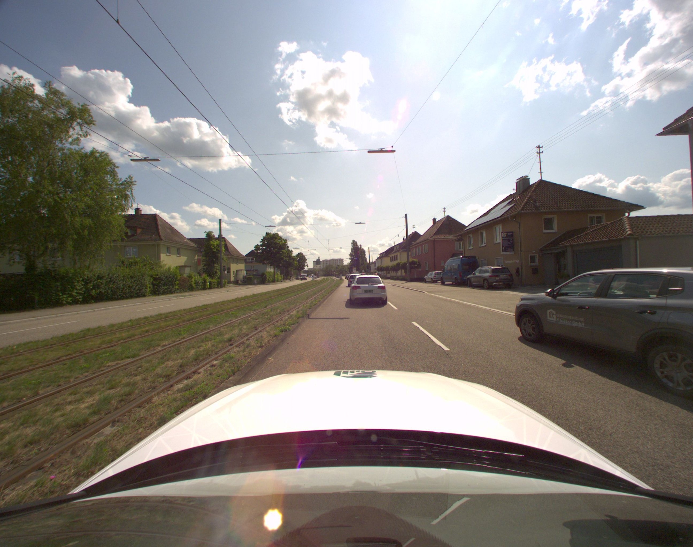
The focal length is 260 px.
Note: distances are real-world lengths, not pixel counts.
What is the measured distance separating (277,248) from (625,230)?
59.4 metres

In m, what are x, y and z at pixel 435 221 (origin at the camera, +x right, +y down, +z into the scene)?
(16.43, -9.67, 50.38)

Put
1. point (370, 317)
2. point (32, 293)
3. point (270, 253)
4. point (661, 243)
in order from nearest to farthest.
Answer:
1. point (370, 317)
2. point (661, 243)
3. point (32, 293)
4. point (270, 253)

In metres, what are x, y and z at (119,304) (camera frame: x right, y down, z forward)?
(-17.45, 2.41, 19.52)

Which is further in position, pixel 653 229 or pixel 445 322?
pixel 653 229

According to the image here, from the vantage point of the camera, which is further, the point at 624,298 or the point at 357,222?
the point at 357,222

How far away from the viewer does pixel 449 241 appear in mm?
41674

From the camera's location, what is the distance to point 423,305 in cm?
1197

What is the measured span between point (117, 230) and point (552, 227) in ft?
110

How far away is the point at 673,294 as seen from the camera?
3.30 m

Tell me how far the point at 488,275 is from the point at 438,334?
1511 centimetres

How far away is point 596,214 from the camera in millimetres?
19874

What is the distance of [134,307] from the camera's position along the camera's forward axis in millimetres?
17588

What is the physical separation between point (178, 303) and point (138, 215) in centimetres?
2676

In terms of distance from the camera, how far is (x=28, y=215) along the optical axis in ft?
53.2

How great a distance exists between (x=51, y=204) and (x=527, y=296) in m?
26.1

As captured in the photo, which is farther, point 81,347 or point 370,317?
point 370,317

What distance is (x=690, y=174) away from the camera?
32.4 ft

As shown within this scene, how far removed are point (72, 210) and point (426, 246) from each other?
41928 mm

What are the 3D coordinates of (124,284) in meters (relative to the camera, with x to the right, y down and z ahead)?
(-19.84, 1.09, 22.73)

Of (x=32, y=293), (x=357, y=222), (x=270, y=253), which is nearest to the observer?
(x=32, y=293)

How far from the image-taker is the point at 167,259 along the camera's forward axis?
3460cm

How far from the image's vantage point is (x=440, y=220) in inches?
1848
